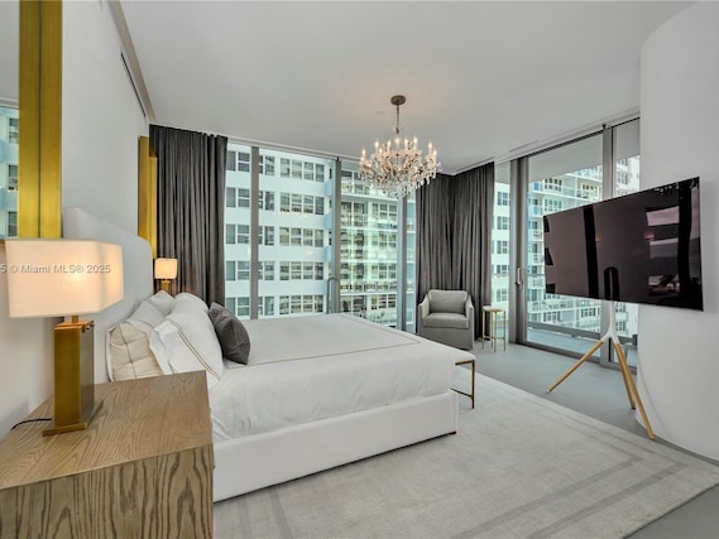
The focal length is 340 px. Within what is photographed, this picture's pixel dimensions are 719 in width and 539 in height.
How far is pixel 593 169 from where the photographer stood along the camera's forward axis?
443cm

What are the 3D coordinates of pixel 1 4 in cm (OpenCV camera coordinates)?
(-123, -91, 113)

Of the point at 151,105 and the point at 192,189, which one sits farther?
the point at 192,189

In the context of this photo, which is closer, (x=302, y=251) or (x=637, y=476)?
(x=637, y=476)

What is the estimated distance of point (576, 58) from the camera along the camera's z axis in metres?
2.85

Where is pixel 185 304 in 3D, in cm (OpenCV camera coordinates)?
(-122, 25, 233)

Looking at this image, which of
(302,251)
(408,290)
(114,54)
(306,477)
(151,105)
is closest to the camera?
(306,477)

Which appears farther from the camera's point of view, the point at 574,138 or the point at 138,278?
the point at 574,138

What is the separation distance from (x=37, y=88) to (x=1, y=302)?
834mm

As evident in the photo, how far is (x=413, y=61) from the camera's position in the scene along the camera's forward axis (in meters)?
2.83

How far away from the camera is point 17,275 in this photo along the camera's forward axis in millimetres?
922

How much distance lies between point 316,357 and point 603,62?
11.1 feet

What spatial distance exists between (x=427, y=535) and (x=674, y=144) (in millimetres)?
2983

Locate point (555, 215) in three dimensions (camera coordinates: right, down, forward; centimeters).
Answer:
(195, -54, 343)

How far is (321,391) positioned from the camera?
6.37ft

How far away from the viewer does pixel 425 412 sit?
2302 millimetres

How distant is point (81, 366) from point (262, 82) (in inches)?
116

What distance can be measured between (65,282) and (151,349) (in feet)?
2.73

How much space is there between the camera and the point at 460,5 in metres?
2.27

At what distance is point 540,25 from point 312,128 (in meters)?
2.54

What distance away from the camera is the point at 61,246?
0.96 meters

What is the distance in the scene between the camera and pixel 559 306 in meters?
4.89

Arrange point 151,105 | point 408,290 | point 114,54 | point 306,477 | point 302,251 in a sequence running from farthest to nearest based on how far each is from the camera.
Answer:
point 408,290 → point 302,251 → point 151,105 → point 114,54 → point 306,477
